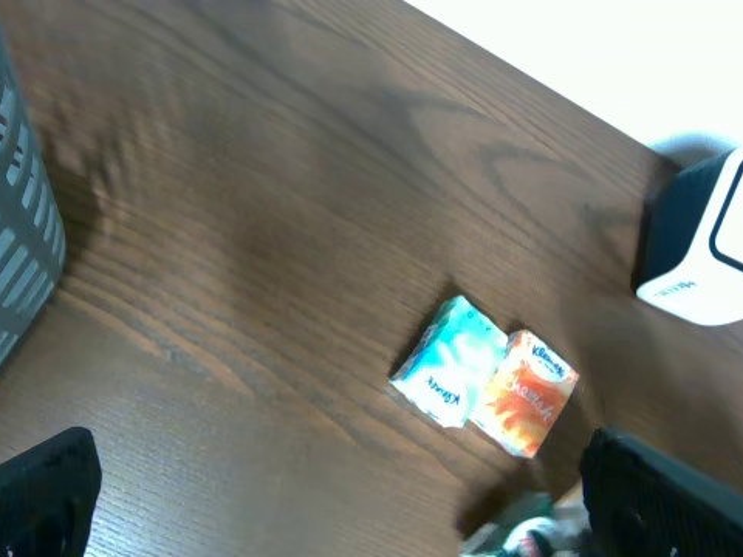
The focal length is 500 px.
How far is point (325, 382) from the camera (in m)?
0.339
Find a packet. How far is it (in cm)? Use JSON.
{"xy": [445, 373], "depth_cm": 32.9}
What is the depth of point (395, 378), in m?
0.341
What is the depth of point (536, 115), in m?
0.442
